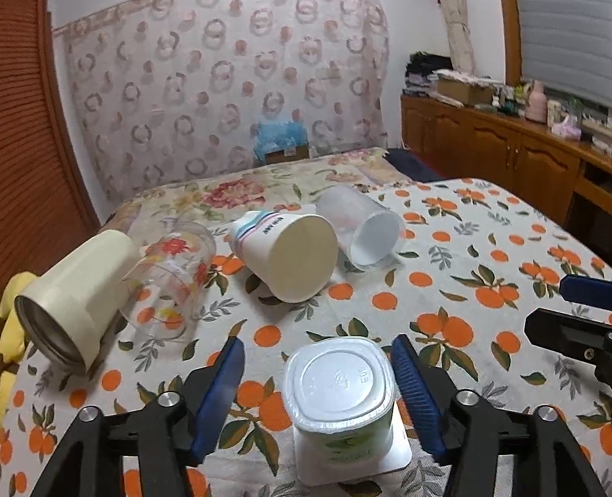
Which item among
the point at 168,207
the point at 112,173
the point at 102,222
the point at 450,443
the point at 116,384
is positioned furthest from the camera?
the point at 102,222

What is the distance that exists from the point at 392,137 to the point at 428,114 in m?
0.437

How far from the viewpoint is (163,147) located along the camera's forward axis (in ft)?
6.074

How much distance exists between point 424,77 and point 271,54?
1.103m

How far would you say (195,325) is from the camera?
23.2cm

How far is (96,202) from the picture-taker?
185.1 centimetres

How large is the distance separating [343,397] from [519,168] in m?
1.545

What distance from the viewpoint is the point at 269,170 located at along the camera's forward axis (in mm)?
1383

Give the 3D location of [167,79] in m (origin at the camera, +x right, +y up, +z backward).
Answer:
(-0.957, 1.173, -1.613)

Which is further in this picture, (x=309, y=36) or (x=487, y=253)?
(x=309, y=36)

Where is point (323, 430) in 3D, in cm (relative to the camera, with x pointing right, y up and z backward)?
(0.6, -6.7, -9.4)

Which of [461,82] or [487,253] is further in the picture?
[461,82]

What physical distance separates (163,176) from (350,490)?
2239mm

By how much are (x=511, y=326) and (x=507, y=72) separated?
2033mm

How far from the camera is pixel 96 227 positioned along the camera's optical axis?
1.115 meters

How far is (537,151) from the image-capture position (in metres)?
1.001

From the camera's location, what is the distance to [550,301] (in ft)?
0.633

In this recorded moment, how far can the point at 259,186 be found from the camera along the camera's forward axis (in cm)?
122.3

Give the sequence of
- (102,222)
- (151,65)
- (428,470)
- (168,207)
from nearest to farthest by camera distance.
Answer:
(428,470), (168,207), (151,65), (102,222)

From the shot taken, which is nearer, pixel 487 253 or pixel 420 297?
pixel 420 297

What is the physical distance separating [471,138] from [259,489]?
182.6cm

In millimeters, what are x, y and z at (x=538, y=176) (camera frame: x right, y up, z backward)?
(1089, 363, -1034)

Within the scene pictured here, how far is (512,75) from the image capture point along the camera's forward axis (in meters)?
1.296
